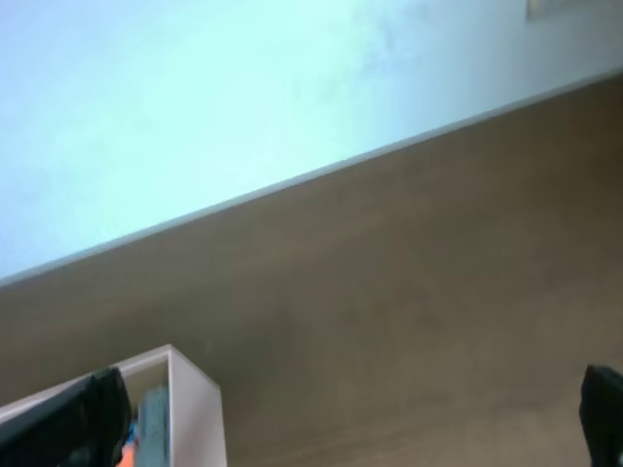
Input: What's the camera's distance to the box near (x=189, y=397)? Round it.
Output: 42 cm.
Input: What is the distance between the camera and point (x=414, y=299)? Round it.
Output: 49 cm.
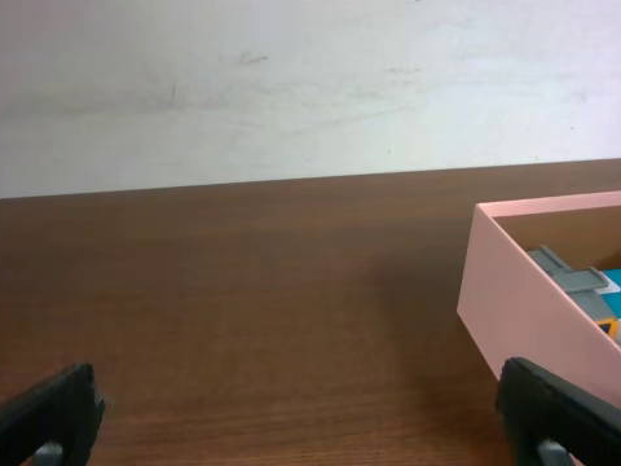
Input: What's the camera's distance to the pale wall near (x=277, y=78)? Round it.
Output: 56 cm.
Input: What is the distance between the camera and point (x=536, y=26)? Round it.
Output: 55 cm.
